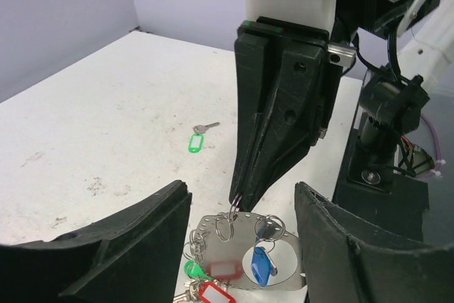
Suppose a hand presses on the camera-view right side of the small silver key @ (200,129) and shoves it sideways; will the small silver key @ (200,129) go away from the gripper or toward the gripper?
away from the gripper
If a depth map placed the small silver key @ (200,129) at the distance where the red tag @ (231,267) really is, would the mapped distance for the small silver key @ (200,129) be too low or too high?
too low
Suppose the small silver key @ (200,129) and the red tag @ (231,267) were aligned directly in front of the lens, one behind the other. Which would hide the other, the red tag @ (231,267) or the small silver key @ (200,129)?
the red tag
